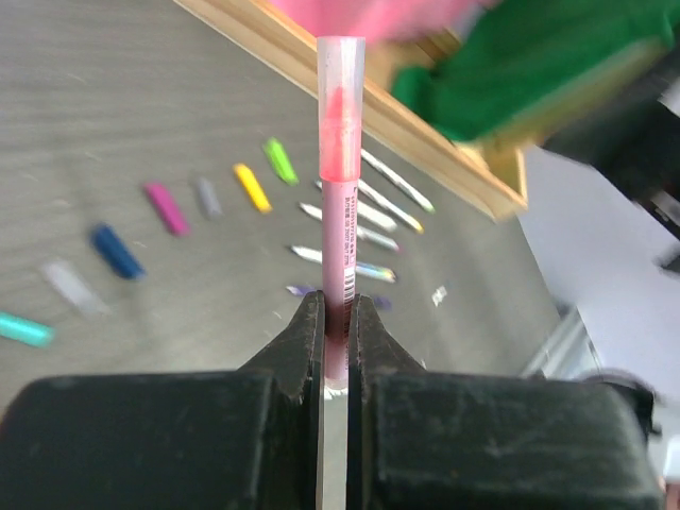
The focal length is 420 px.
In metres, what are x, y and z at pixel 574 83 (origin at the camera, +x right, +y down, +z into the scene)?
(0.234, -0.173, 0.413)

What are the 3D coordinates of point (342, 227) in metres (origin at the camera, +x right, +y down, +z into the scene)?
(0.001, -0.009, 0.125)

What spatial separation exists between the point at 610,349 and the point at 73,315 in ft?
2.648

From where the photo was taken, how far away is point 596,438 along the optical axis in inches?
1.25

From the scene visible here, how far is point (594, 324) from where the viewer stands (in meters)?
0.734

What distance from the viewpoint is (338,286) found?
0.432ft

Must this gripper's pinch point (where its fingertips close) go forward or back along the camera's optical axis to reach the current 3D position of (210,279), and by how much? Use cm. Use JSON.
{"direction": "forward", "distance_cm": 17.6}

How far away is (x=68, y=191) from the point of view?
11.00 inches

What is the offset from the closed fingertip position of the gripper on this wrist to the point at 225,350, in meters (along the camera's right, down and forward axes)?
(-0.085, 0.054, 0.168)

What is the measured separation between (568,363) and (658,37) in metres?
0.489

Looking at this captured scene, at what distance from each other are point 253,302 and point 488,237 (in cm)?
40.2

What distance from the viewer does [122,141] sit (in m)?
0.312

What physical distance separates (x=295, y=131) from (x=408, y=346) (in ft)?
0.835

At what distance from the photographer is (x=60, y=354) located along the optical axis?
0.251m

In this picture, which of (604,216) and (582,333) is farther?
(582,333)

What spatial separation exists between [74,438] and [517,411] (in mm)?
34

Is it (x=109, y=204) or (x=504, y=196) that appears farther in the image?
(x=504, y=196)

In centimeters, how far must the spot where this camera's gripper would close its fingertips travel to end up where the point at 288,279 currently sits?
22.7

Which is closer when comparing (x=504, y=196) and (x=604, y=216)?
(x=504, y=196)

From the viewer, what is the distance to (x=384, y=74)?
550 mm

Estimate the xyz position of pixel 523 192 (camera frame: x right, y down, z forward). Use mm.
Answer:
(267, -93, 604)

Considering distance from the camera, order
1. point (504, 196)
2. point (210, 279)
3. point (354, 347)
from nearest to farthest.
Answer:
point (354, 347) → point (210, 279) → point (504, 196)

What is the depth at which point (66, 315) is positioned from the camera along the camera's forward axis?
25.9cm

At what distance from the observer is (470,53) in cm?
56.7

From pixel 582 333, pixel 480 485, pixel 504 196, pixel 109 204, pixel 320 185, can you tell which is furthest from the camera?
pixel 582 333

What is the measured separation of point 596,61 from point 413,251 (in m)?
0.258

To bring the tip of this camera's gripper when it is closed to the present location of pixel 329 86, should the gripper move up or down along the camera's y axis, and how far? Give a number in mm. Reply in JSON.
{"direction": "up", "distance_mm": 61}
